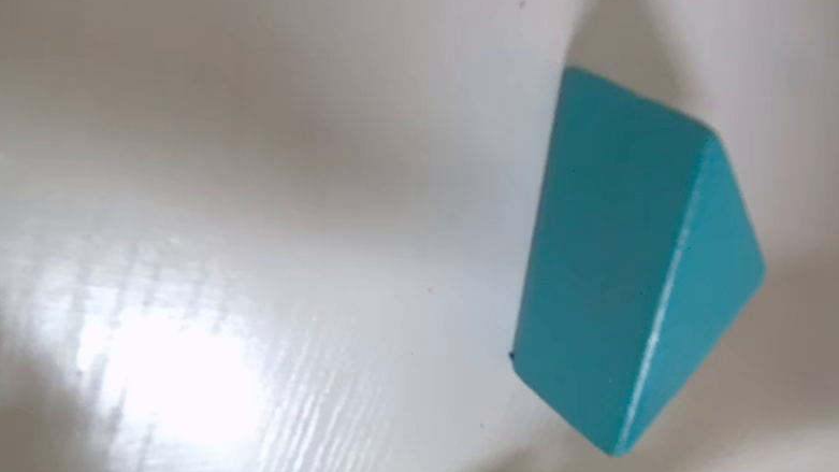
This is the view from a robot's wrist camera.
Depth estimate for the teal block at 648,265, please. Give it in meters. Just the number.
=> 0.113
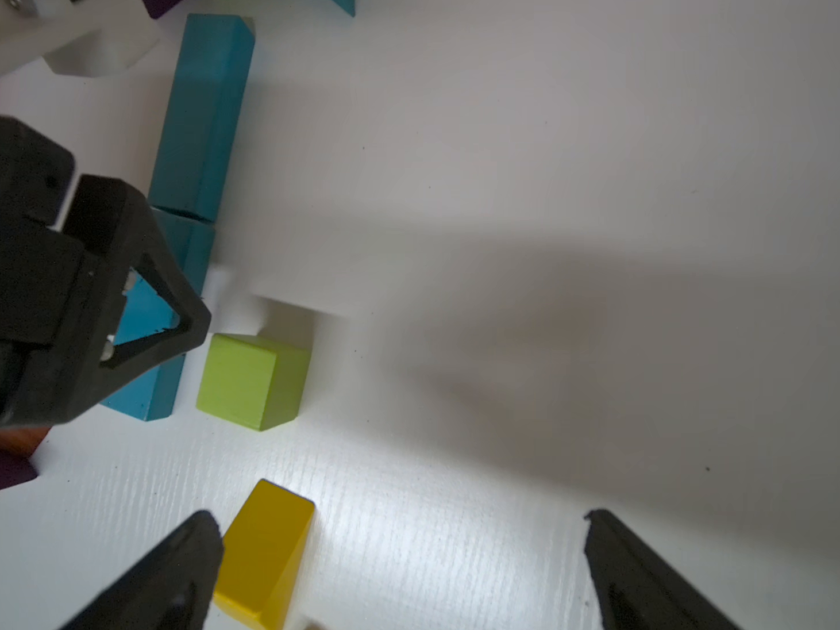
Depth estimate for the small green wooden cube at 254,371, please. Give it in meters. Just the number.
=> 0.152
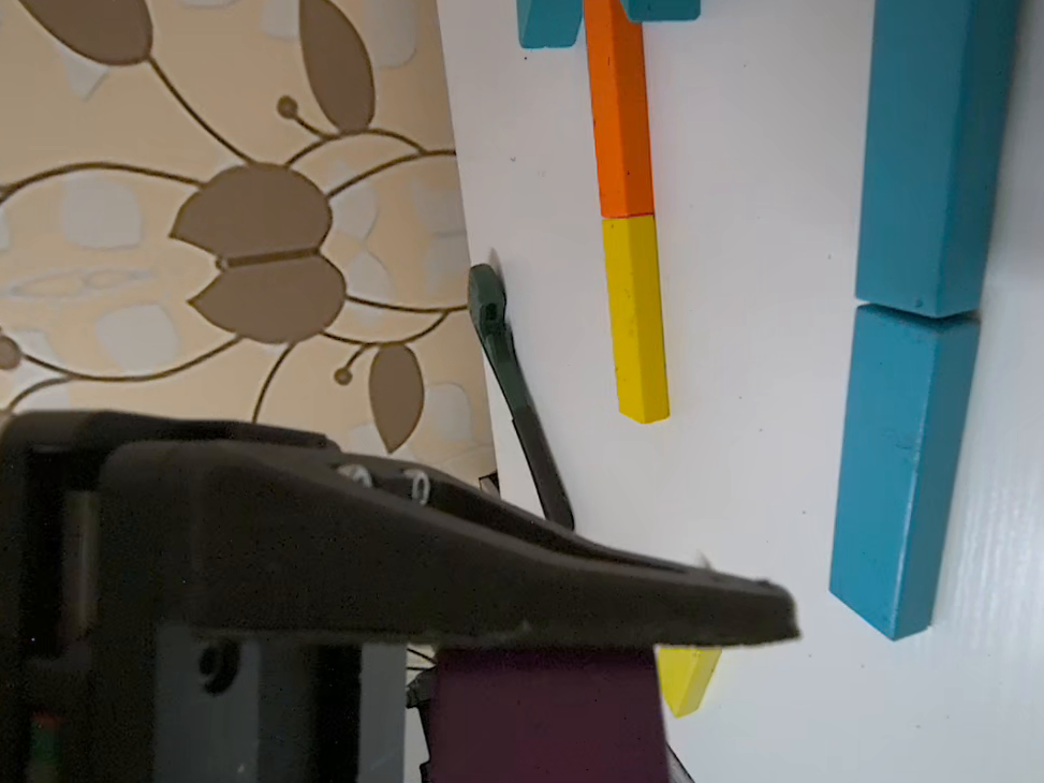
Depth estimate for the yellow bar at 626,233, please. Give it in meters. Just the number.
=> 0.307
